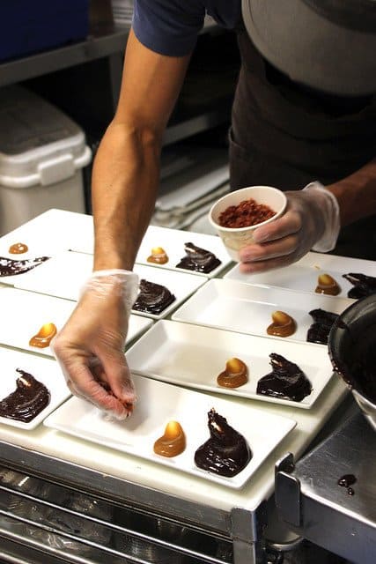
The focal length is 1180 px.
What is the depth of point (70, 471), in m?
1.473
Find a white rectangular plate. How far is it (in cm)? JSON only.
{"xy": [179, 411], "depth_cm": 153.8}
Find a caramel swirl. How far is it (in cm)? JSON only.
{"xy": [171, 441], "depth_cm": 146.5}
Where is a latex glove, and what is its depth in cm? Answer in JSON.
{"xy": [100, 342], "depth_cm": 153.6}
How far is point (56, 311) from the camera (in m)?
1.801
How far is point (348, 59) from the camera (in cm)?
129.6
